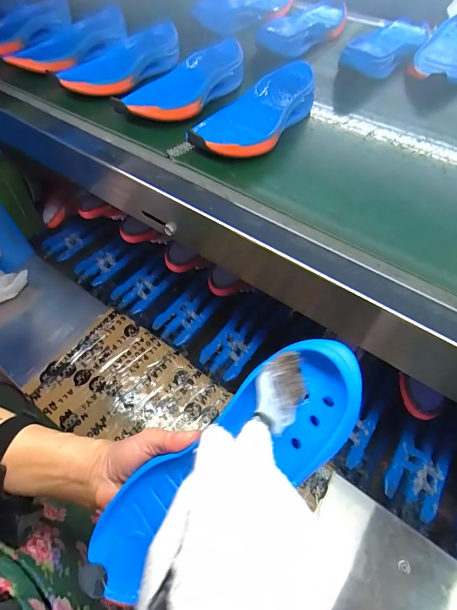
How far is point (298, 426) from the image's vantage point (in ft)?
0.780

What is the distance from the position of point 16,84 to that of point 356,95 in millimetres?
565

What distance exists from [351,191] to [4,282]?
2.368 ft

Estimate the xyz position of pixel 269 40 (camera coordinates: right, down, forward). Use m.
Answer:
(0.076, -0.488, 0.617)

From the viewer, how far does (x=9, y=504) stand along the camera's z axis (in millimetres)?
306

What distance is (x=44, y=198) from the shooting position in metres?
0.909

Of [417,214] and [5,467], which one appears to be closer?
[5,467]

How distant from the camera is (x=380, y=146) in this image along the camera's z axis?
0.466m

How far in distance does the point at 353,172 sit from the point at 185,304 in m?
0.467

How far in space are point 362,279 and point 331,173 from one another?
174mm

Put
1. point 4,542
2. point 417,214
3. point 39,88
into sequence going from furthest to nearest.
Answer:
point 39,88 → point 417,214 → point 4,542

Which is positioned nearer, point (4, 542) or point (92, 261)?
point (4, 542)

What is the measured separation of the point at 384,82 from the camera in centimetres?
56.0

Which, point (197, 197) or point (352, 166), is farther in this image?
point (352, 166)

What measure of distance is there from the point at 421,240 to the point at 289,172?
179mm

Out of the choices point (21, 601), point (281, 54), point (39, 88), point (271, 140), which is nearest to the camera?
point (21, 601)

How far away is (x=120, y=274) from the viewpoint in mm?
866

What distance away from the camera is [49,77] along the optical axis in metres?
0.529

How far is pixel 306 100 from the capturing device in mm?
478

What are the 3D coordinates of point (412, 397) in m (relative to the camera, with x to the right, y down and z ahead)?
(0.307, 0.153, 0.556)

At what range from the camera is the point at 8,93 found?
21.53 inches

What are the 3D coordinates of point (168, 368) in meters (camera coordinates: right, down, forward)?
(-0.121, 0.128, 0.673)

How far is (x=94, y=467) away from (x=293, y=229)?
30.5 cm
